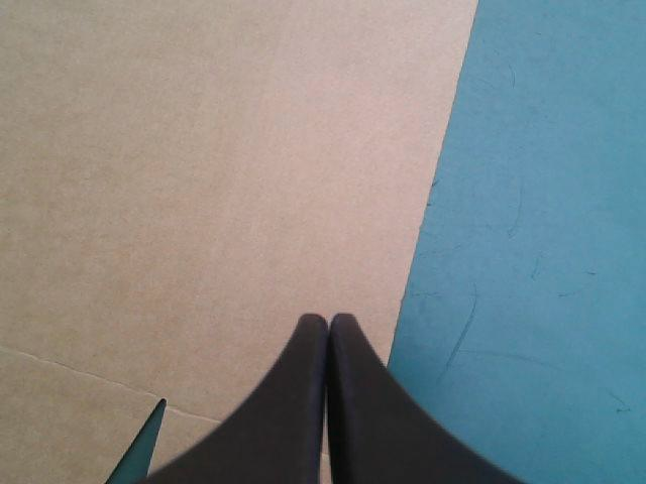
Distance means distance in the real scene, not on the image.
### Calculate the distance from the spot at (401, 202) to the spot at (536, 286). No need to be exact.
~8 cm

### Is the spot at (578, 108) less than 50 cm away from where the picture was taken? Write 1 for yes and 0 for no.
1

### Tell me the distance from the camera to the spot at (642, 342). No need to be exact.
~24 cm

### For this image, determine the depth of the spot at (401, 202). No need to be exact.
~26 cm

### Which of the spot at (249, 462) and the spot at (187, 386) is at the greater distance from the camera?
the spot at (187, 386)

### What depth does the camera see the spot at (536, 286) at? No need to be exact.
~25 cm

